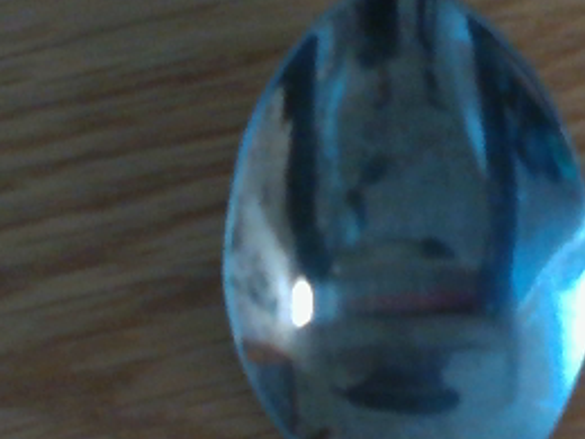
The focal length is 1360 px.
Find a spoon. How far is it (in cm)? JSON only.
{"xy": [408, 260], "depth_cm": 13.9}
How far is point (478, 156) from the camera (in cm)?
14.0
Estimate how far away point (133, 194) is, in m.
0.169
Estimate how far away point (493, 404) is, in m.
0.144
